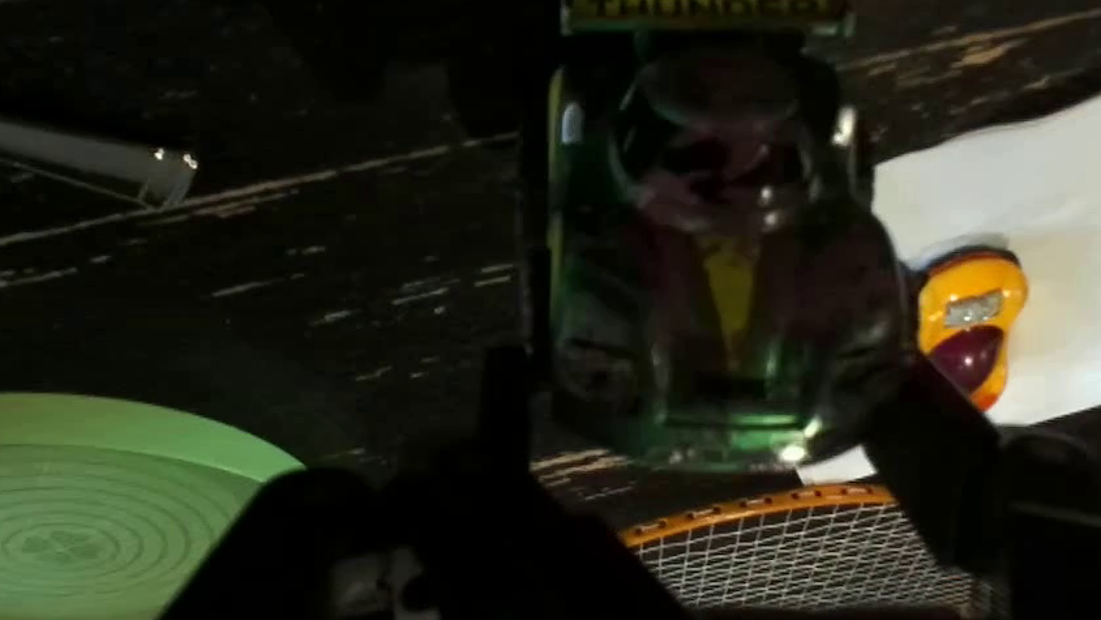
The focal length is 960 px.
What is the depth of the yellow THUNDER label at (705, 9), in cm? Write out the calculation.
True span ≈ 4.3 cm
Endpoints: (566, 9), (847, 10)
Span in the image = √((847 − 566)² + (10 − 9)²) = 281 px
Depth = focal length × true span / span in the image = 960 × 4.3 / 281 = 14.7 cm
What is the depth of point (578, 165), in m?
0.141
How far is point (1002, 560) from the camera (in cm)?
9.8
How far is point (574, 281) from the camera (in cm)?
13.6
